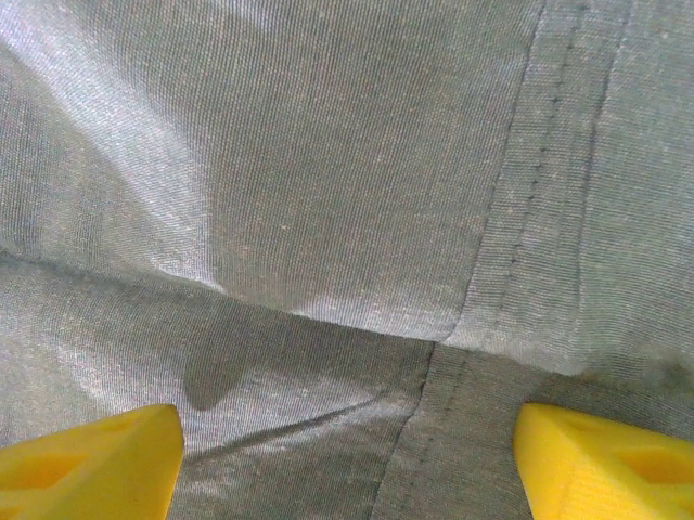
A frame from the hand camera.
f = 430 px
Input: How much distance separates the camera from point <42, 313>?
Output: about 0.10 m
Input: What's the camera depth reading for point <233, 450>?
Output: about 0.10 m
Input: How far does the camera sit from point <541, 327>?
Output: about 0.08 m
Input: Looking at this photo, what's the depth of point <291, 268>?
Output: about 0.09 m
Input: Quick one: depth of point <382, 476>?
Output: about 0.10 m
